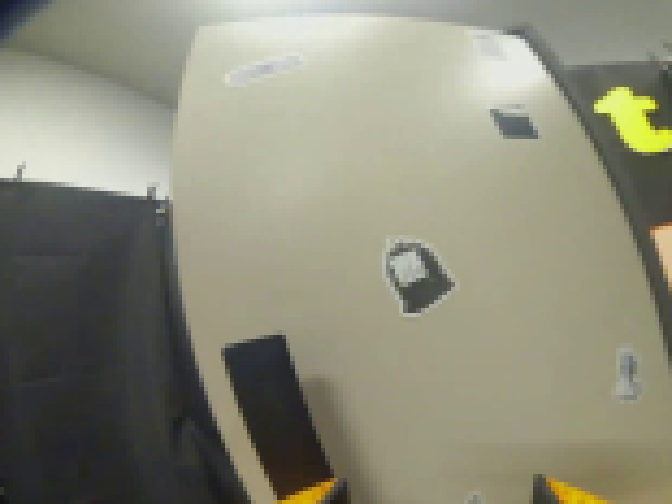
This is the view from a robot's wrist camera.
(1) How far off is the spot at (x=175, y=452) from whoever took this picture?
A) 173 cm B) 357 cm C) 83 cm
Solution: C) 83 cm
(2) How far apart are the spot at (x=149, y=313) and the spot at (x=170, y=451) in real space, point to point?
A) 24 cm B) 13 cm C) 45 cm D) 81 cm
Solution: C) 45 cm
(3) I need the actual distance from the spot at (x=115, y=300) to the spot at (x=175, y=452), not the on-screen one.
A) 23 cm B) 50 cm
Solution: B) 50 cm
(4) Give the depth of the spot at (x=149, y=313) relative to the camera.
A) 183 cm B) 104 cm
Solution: B) 104 cm
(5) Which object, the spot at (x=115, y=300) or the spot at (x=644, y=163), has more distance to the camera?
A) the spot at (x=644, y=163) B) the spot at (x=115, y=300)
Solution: B) the spot at (x=115, y=300)
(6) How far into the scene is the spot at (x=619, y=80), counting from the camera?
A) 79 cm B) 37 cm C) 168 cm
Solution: A) 79 cm
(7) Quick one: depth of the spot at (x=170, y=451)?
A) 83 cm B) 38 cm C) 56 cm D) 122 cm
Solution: A) 83 cm
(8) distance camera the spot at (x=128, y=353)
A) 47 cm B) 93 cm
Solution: B) 93 cm
